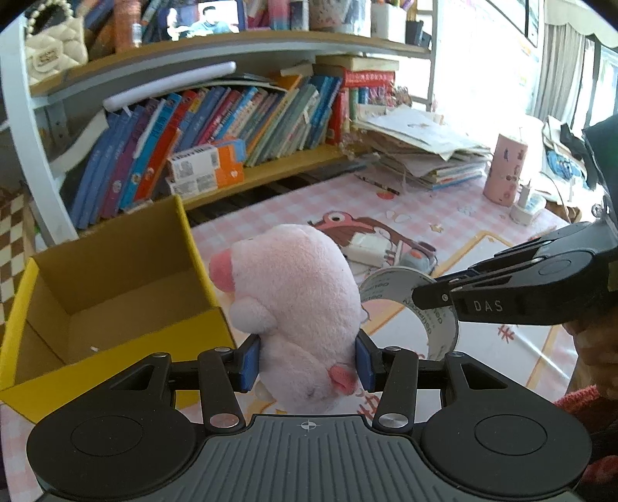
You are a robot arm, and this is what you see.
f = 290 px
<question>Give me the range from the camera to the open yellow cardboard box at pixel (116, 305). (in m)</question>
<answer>Roughly 0.337 m.</answer>
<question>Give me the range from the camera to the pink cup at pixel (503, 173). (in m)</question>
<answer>Roughly 0.515 m.</answer>
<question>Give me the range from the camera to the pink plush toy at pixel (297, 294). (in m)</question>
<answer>Roughly 0.127 m.</answer>
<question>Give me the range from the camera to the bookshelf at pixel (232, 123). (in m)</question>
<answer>Roughly 0.499 m.</answer>
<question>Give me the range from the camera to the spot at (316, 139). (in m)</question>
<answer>Roughly 0.651 m.</answer>
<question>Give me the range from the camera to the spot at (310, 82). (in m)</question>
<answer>Roughly 0.603 m.</answer>
